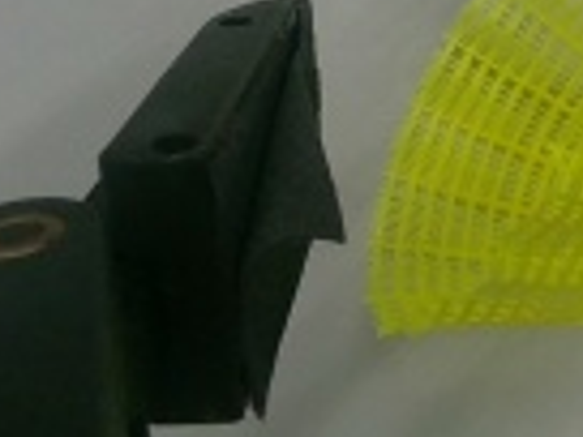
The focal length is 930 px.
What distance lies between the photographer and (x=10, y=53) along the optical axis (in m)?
0.153

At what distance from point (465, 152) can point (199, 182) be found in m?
0.075

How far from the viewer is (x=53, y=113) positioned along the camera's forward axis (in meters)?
0.152

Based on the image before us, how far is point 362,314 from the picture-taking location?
14.8 cm

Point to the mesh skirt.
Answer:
[576, 156]

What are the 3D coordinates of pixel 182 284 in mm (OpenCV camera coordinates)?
(-9, 6, 85)

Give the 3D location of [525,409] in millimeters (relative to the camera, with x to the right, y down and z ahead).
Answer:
(37, 30, 145)

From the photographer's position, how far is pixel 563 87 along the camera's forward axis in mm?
142

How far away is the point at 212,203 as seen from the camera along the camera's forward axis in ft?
0.267

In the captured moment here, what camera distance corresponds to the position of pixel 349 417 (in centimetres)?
14.6

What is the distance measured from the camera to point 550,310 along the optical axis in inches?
5.00

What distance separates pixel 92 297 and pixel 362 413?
0.260 ft

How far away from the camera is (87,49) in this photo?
153 millimetres
